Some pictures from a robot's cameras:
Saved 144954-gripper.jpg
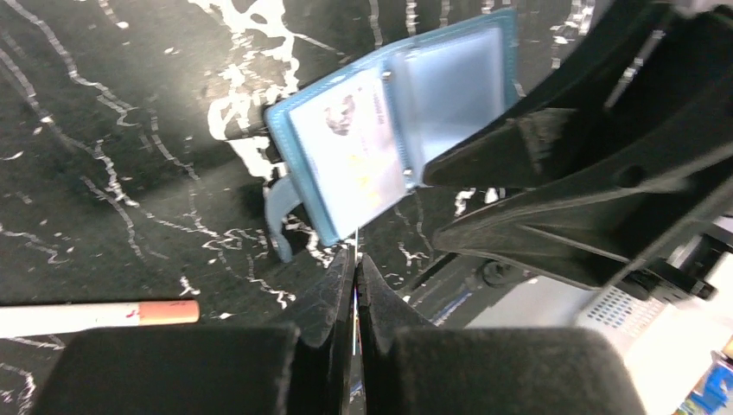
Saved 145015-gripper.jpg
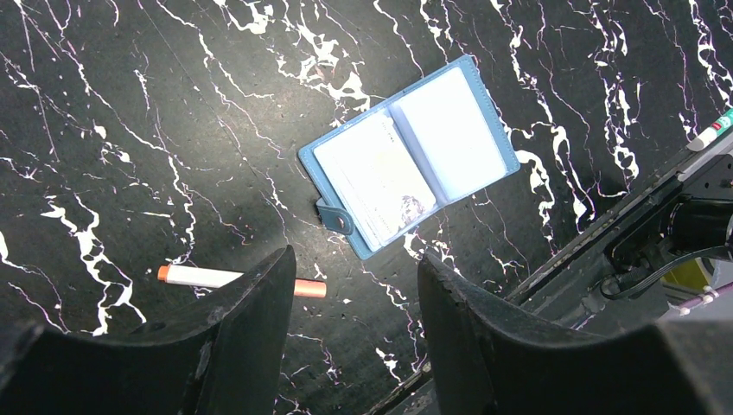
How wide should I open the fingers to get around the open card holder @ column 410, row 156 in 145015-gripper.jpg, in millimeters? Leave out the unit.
101
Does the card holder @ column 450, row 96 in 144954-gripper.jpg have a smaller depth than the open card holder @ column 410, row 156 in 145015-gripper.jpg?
yep
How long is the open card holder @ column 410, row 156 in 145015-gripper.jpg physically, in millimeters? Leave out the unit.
162
